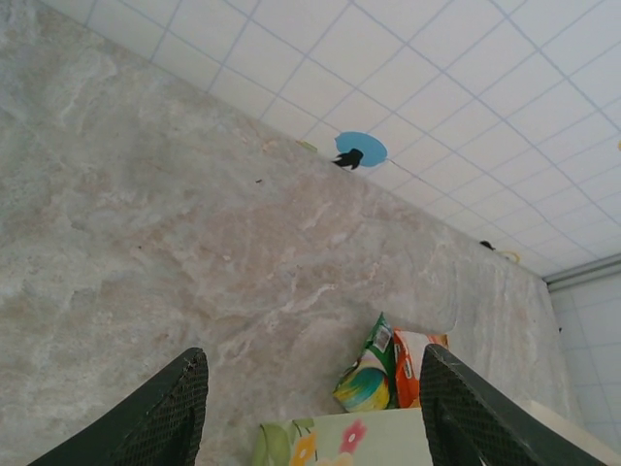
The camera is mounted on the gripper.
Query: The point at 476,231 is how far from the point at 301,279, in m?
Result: ~0.467 metres
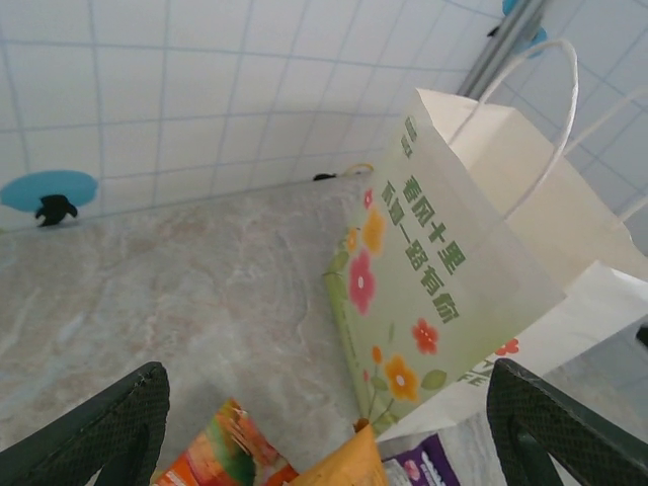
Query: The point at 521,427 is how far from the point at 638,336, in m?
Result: ~0.374 metres
